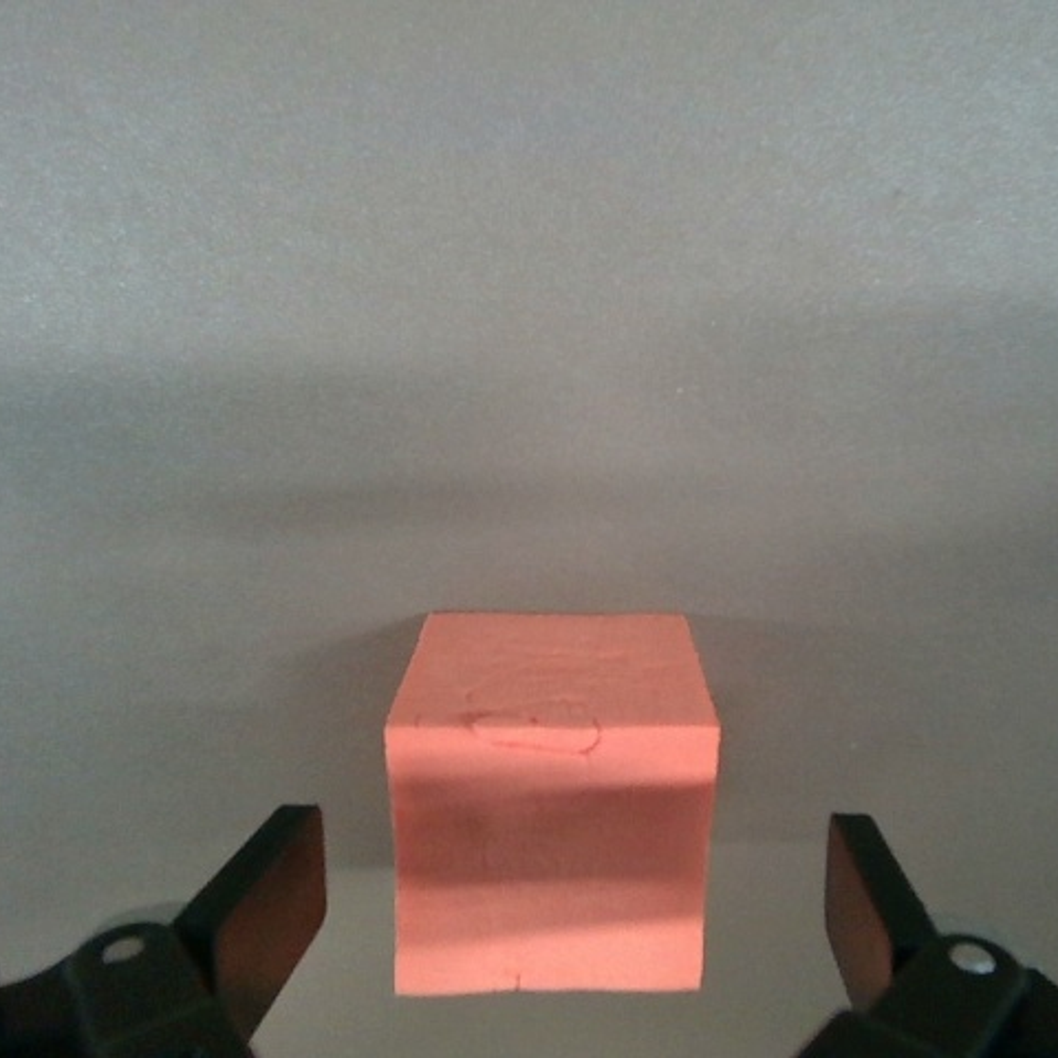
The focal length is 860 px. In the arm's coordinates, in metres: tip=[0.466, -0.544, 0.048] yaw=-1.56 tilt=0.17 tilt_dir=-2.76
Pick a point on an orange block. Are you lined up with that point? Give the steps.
Orange block: pixel (547, 737)
Going straight down, the gripper lands at: (577, 861)
Error right in the picture: about -0.005 m
Error up in the picture: about 0.029 m
Picture right, in the arm's axes = (cos(yaw), sin(yaw)) = (cos(-1.56), sin(-1.56)) = (0.011, -1.000)
Picture up, in the arm's axes = (-sin(yaw), cos(yaw)) = (1.000, 0.011)
Move = error right * picture right + error up * picture up = -0.005 * (0.011, -1.000) + 0.029 * (1.000, 0.011) = (0.029, 0.005) m
New position = tip + move = (0.466, -0.544) + (0.029, 0.005) = (0.495, -0.539) m
Length of the move = sqrt(0.029^2 + 0.005^2) = 0.029 m
Lined up (within 0.02 m)? 0.029 >= 0.02, so no
